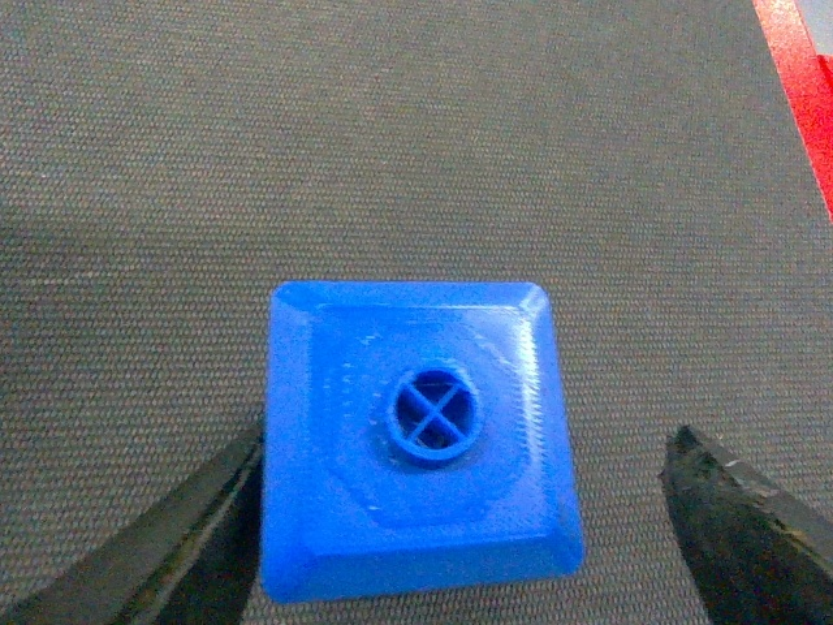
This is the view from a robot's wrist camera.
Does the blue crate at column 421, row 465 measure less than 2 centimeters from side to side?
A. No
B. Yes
A.
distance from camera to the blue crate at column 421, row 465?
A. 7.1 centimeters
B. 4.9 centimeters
A.
